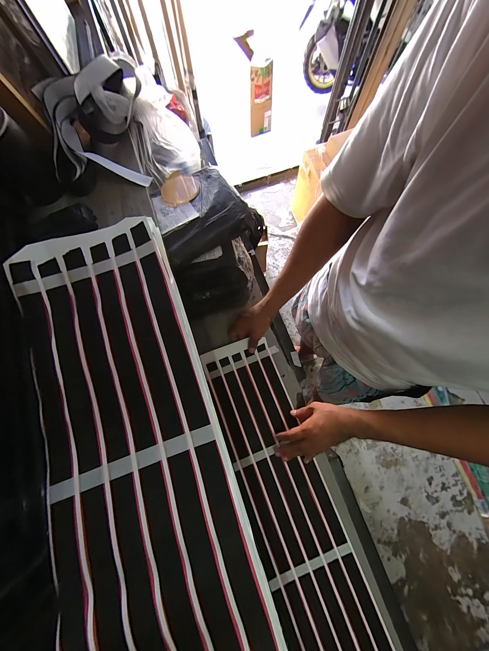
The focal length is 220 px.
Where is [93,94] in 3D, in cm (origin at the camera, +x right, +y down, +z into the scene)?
(-26.1, -40.0, 37.6)

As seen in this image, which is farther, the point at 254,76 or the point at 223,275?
the point at 254,76

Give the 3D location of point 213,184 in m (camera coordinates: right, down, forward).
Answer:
(-0.058, -0.271, 0.416)

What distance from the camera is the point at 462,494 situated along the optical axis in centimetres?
117.9

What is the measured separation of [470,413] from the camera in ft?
1.075

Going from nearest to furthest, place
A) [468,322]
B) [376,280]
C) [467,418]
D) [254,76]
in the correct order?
[468,322] → [376,280] → [467,418] → [254,76]

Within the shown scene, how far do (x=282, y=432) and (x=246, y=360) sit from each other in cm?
19.2

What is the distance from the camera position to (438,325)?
24.7 cm

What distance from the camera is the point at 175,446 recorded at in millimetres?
266

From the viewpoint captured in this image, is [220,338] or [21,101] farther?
[220,338]

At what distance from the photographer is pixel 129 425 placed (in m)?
0.281

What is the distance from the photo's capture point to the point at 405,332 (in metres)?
0.277

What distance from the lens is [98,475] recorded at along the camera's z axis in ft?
0.853

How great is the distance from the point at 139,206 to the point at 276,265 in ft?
4.196

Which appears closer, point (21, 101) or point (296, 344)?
point (21, 101)

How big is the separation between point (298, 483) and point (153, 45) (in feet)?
4.677

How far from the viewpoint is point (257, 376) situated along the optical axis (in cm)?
58.1

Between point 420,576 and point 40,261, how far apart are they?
1.971 meters

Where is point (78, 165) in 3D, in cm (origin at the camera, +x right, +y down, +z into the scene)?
(-26.9, -25.9, 35.1)

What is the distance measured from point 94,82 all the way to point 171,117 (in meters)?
0.153

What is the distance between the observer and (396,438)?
0.390m

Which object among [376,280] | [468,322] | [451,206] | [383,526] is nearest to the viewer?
[451,206]

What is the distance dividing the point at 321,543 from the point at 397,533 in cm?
110.3
